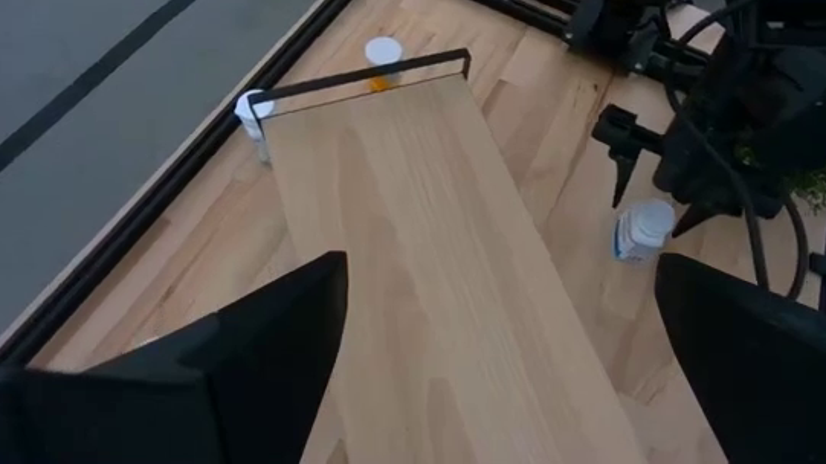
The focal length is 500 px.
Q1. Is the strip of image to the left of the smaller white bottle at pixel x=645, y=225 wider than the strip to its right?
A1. yes

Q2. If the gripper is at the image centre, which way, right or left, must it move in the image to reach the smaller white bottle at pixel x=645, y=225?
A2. right

